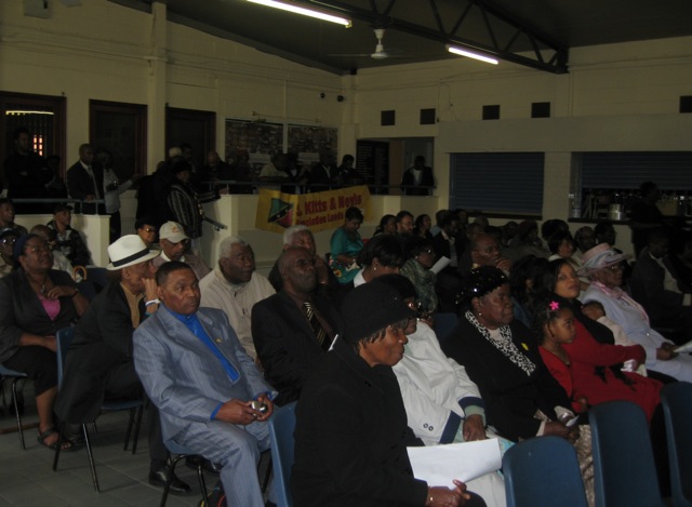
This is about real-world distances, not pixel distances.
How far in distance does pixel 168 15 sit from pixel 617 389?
9904 mm

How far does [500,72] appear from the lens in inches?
529

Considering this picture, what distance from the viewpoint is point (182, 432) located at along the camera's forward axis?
3.53 meters

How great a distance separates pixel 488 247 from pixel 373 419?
3353mm

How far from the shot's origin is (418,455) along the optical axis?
2.70 meters

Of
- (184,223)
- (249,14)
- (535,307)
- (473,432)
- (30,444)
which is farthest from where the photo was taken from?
(249,14)

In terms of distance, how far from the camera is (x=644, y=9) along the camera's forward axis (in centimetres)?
1025

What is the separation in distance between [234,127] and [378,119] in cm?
323

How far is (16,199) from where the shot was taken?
27.9ft

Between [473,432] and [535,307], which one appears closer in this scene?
[473,432]

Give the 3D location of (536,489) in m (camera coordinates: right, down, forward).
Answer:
(0.60, 0.75, 2.45)

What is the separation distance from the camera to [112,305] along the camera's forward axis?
4234mm

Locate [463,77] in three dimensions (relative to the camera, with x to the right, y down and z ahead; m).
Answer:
(2.10, -3.16, 13.87)

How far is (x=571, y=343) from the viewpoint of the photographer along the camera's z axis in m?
4.08

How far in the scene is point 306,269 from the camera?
13.9 ft

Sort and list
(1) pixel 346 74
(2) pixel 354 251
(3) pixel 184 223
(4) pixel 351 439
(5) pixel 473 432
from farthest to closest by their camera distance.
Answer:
(1) pixel 346 74
(3) pixel 184 223
(2) pixel 354 251
(5) pixel 473 432
(4) pixel 351 439

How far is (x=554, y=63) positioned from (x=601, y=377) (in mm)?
9656

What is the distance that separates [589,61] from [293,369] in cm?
1027

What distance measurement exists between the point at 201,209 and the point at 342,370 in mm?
8063

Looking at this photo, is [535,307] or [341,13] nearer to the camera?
[535,307]

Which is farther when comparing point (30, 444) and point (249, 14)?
point (249, 14)

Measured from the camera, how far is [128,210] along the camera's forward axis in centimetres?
1157

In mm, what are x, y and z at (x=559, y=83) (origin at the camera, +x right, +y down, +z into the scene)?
(3558, -2829, 12898)
